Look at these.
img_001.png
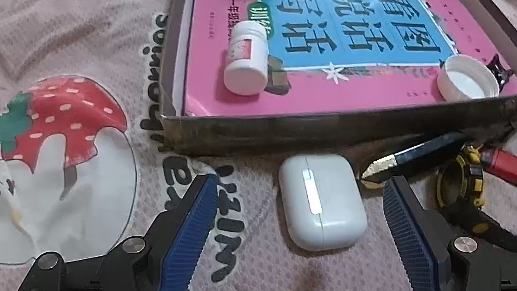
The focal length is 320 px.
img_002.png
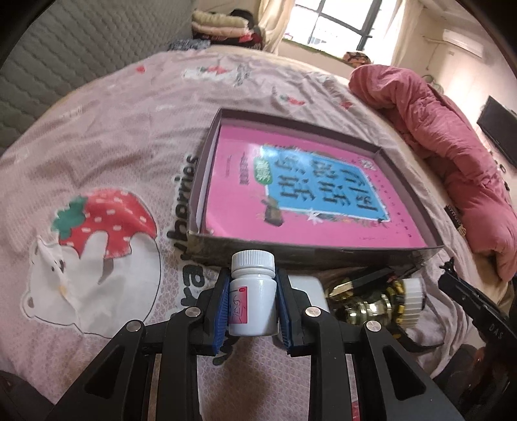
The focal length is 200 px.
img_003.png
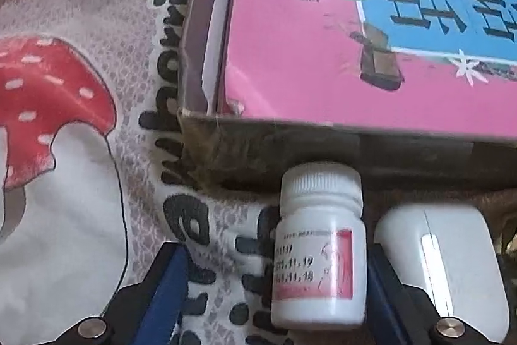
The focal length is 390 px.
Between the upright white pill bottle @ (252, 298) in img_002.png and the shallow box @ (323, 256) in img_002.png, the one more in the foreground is the upright white pill bottle.
